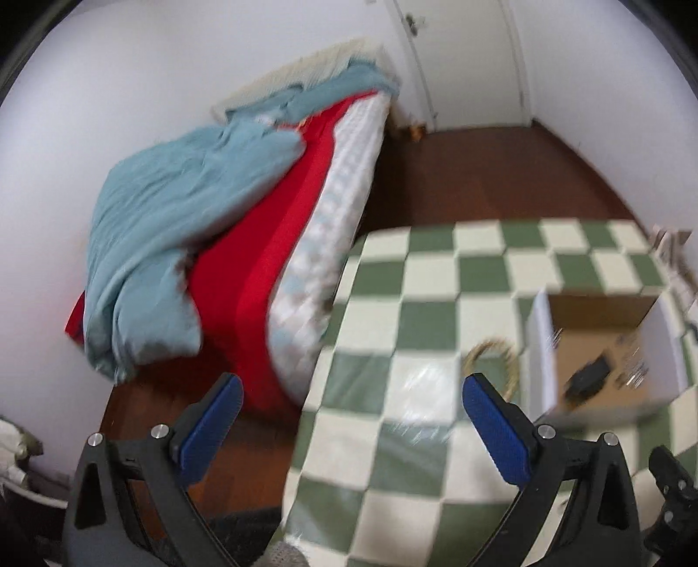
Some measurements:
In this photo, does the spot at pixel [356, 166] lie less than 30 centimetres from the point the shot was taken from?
Nope.
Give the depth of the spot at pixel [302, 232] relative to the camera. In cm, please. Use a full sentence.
The range from the camera to the spot at pixel [302, 232] is 49.8 centimetres.
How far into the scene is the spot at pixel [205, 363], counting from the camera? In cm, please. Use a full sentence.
The camera is separated from the spot at pixel [205, 363] by 47.0 centimetres.
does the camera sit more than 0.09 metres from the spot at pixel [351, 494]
Yep.
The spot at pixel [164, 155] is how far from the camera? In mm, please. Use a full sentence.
The camera sees the spot at pixel [164, 155] at a depth of 739 millimetres.
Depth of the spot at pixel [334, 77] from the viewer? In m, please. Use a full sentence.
In camera coordinates, the spot at pixel [334, 77] has a depth of 1.466 metres.
